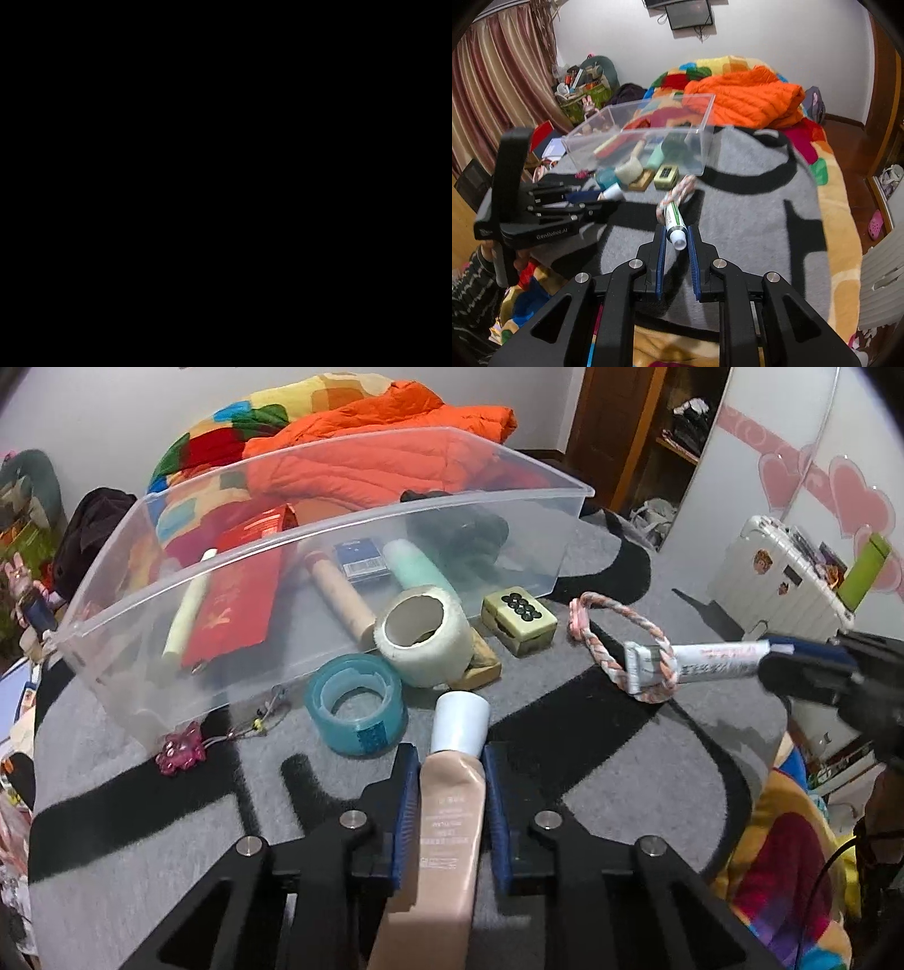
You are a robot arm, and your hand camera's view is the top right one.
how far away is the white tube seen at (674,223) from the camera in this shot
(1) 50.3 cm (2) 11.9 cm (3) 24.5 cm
2
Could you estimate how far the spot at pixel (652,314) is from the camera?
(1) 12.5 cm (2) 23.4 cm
1
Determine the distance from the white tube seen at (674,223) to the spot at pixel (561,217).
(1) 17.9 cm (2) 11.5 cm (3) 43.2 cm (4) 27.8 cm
2
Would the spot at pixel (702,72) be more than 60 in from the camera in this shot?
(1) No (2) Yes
1
